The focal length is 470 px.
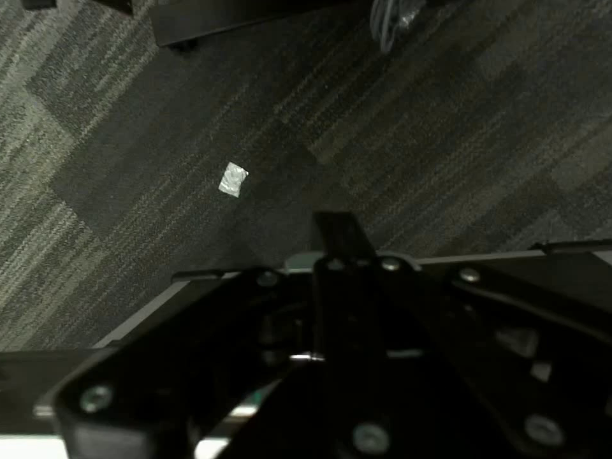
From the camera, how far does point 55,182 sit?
101.7cm

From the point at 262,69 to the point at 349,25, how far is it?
0.178m

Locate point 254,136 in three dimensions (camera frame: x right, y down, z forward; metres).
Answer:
(-0.104, -0.185, 0.925)

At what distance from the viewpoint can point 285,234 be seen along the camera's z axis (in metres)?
0.948

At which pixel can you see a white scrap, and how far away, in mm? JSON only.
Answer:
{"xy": [233, 178], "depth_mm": 947}

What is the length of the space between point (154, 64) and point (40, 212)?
437 millimetres

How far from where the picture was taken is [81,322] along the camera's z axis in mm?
1066

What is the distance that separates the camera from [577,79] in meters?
0.813

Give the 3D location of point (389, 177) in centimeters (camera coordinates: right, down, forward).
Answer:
(15.6, -9.8, 89.3)

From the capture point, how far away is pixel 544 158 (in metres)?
0.843

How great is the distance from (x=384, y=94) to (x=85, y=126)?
0.628 m

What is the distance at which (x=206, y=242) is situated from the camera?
3.216 ft

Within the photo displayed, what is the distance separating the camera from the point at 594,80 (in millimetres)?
809

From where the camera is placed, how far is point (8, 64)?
99.0 centimetres

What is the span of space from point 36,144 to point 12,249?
26.4cm
